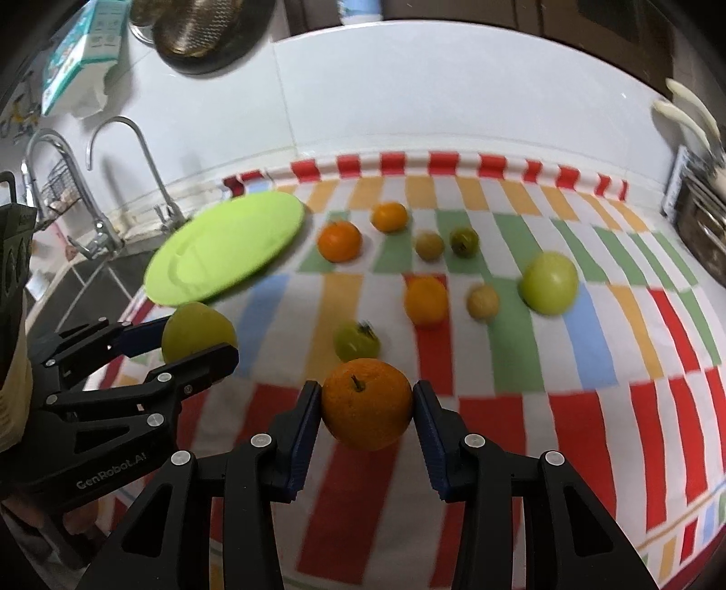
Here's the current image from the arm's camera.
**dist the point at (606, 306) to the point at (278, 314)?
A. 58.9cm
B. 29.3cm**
B.

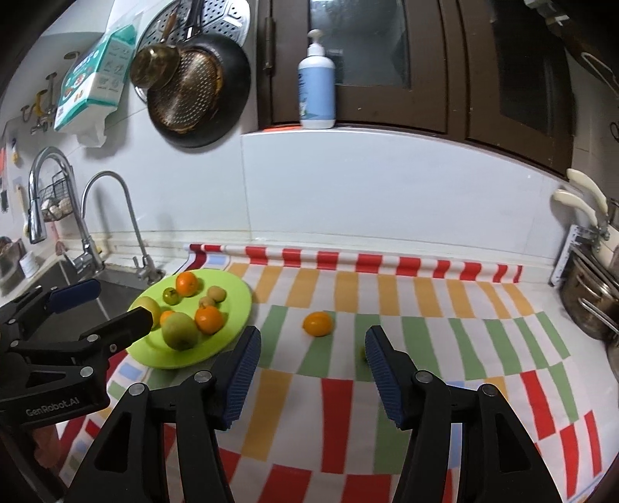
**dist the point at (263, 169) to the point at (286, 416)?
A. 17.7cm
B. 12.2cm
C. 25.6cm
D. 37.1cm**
D.

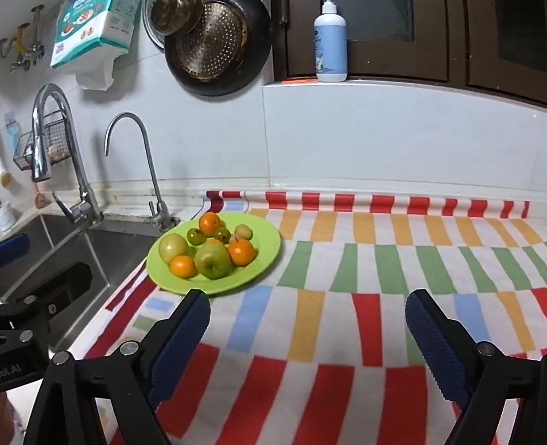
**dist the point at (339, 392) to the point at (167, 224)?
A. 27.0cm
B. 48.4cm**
B.

